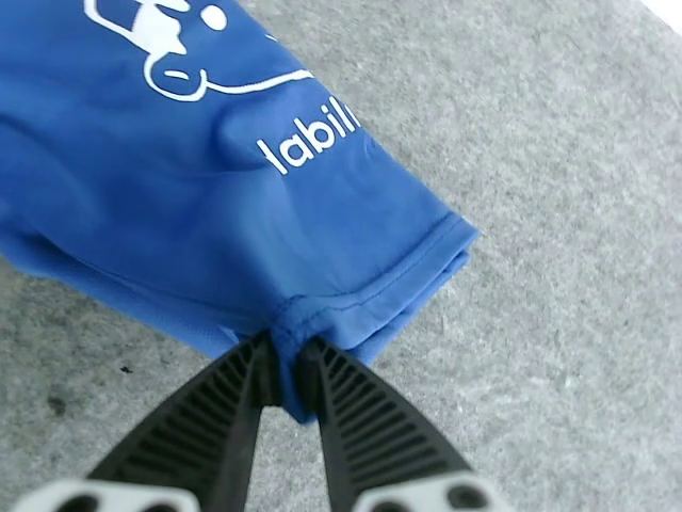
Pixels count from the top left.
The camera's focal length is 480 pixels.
The point at [512, 40] has a depth from the camera of two hundred ninety millimetres.
In this image, the depth of the point at [505, 307] is roughly two hundred forty-one millimetres.
How much farther the point at [626, 251] is than the point at [450, 320] from the camera: thirty-eight millimetres.
The point at [108, 418] appears at a camera distance of one hundred eighty-six millimetres.
The depth of the point at [260, 493] is one hundred ninety-two millimetres.
The camera sees the point at [652, 142] at a depth of two hundred ninety-seven millimetres.
